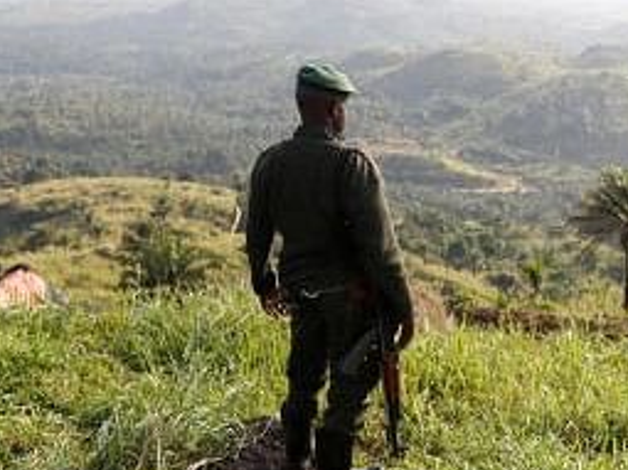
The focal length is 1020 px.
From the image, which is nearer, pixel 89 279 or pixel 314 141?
pixel 314 141

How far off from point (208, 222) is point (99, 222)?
7823 millimetres

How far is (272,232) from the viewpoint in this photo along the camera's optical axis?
17.8 ft

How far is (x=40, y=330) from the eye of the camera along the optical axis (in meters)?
8.86

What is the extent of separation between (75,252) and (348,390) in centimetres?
4693

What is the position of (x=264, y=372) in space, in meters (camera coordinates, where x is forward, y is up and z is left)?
(7.51, -1.02, 0.36)

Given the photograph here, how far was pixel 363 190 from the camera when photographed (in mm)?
4917

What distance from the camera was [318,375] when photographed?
209 inches

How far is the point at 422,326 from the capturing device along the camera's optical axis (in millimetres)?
10568

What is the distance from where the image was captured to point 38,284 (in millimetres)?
15314

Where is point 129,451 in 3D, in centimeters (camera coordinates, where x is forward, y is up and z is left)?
(545, -115, 98)

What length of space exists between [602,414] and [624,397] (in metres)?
0.44

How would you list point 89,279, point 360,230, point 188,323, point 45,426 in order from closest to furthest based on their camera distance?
point 360,230
point 45,426
point 188,323
point 89,279

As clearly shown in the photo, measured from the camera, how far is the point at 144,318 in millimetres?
8762

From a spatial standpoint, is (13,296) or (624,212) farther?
(624,212)

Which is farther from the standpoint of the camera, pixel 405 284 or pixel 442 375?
pixel 442 375

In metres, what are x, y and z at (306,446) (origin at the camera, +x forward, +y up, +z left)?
(5.42, -1.13, 0.04)

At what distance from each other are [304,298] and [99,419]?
2.28 metres

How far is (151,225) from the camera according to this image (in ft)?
203

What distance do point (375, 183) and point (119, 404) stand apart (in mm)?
2360

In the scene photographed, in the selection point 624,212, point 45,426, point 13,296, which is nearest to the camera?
point 45,426

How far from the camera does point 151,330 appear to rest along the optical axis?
8583mm

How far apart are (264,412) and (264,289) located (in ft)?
4.15
